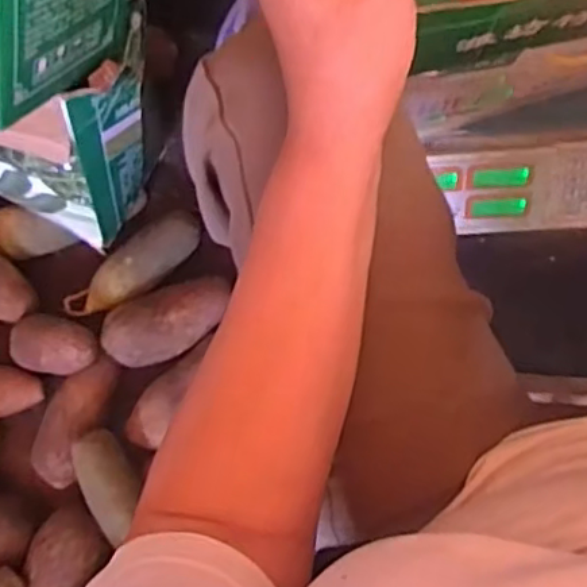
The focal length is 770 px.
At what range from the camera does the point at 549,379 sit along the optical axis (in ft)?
2.67

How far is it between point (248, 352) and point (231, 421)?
0.03m

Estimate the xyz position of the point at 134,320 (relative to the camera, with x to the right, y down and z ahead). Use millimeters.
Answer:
(-156, 27, 761)

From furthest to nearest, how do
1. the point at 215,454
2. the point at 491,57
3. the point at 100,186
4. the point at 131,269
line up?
1. the point at 131,269
2. the point at 100,186
3. the point at 491,57
4. the point at 215,454

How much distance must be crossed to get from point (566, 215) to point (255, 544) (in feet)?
1.79

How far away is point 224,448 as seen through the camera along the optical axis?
13.70 inches

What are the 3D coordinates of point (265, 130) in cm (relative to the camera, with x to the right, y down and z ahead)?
(-1.3, -7.7, 36.4)

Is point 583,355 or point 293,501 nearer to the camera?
point 293,501

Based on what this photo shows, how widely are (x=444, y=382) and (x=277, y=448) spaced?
0.386 feet

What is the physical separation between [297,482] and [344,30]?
20.6cm

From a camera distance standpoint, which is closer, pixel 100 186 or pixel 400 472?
pixel 400 472

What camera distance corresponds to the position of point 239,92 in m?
0.38

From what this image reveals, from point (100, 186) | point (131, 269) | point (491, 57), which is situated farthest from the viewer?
point (131, 269)

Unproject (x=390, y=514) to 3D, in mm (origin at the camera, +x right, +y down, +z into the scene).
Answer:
(54, 123, 424)

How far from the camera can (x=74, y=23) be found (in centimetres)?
50.4

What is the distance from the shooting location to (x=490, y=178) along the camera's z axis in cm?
75.8

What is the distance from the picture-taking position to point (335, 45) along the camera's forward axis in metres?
0.30

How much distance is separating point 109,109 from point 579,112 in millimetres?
432

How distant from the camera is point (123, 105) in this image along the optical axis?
1.954ft

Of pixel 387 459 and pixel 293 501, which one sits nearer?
pixel 293 501

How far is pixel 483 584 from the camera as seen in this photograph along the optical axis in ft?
0.98

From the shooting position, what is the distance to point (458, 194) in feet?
2.51

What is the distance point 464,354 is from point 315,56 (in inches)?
8.18
